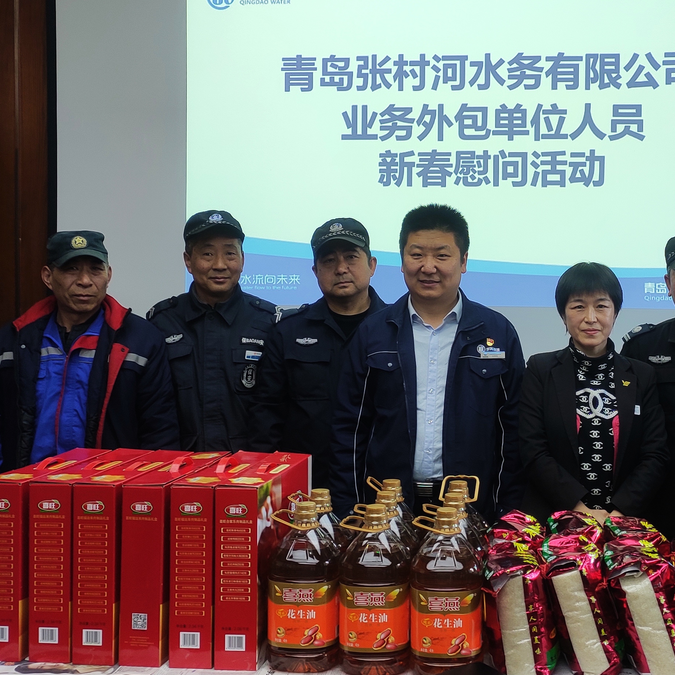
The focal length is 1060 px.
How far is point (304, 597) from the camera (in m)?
2.177
